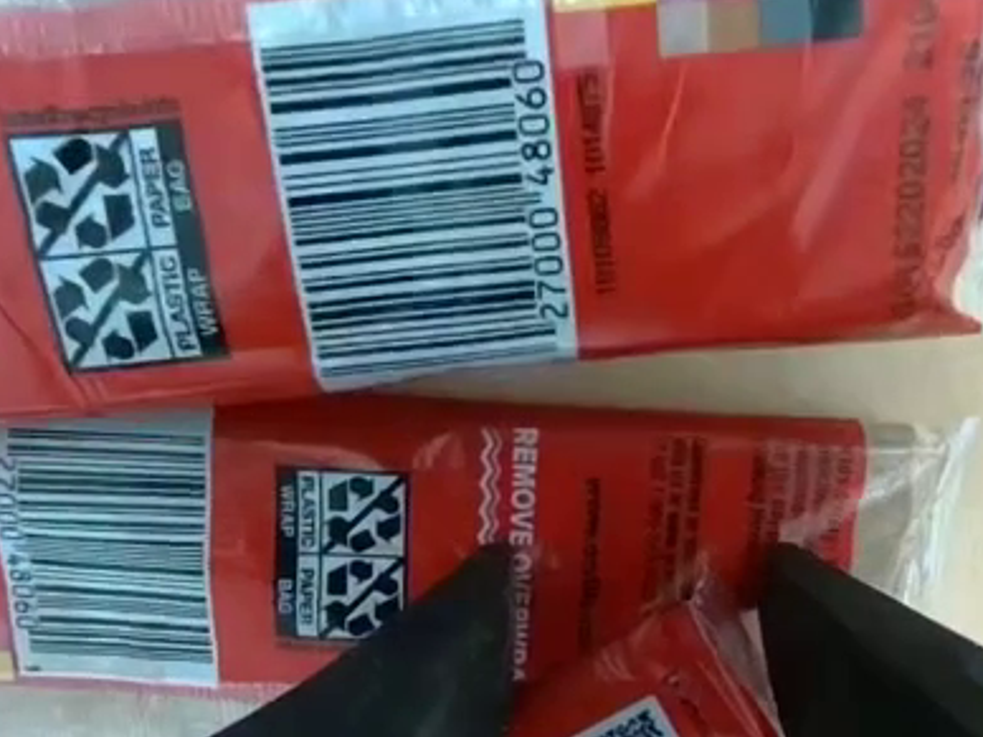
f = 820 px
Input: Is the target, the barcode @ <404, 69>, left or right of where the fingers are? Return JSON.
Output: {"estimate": "left"}
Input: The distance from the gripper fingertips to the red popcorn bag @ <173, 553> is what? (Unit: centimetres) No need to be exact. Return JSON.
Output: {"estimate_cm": 6}
